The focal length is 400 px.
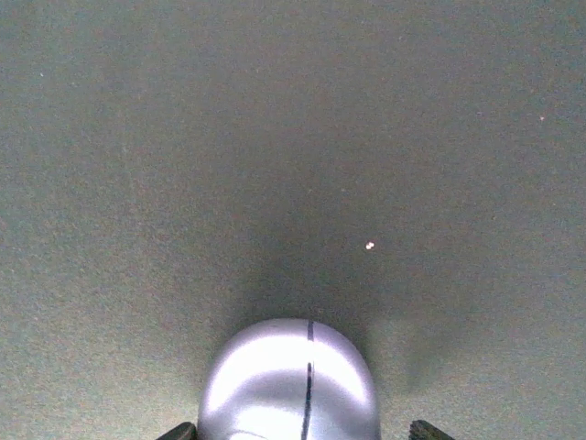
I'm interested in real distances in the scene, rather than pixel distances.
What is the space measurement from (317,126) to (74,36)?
79mm

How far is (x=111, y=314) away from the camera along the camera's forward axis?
4.71 inches

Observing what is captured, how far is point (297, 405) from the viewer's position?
93mm

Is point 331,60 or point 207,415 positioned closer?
point 207,415

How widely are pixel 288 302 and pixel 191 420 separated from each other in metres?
0.046

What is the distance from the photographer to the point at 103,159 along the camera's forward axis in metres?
0.120

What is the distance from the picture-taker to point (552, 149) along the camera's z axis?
12.3 cm

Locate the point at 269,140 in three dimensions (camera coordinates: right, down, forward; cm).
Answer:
(-0.7, -2.4, 12.1)

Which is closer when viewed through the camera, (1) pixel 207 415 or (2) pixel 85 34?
(1) pixel 207 415

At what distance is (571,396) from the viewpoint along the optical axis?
0.122 m

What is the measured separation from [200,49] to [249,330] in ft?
0.279

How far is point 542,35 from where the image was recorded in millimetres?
123

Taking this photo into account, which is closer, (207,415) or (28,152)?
(207,415)

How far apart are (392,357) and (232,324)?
0.164ft

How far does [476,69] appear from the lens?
123 millimetres

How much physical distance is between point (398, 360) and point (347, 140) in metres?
0.069

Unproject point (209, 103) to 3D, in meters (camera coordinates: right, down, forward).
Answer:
(-0.026, -0.036, 0.121)

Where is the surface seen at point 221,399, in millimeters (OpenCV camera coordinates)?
(-17, 44, 96)

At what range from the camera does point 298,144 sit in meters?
0.121

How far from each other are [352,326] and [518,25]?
107 millimetres

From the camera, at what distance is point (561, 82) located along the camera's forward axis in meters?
0.123
